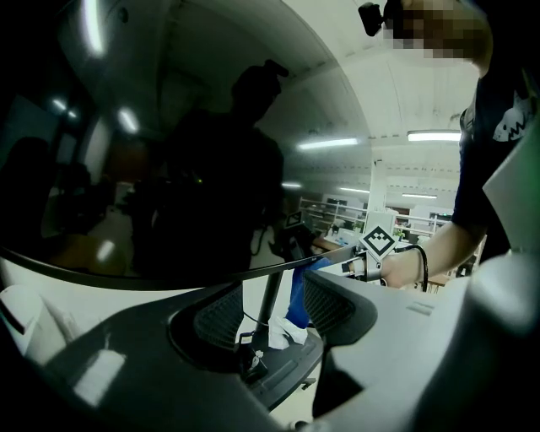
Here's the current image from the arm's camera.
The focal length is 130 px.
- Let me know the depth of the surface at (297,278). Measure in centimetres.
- about 25.8 centimetres
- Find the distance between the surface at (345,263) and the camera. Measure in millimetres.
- about 228 millimetres
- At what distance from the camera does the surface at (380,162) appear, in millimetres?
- about 2535 millimetres
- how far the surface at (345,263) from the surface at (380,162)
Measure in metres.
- about 3.762 metres
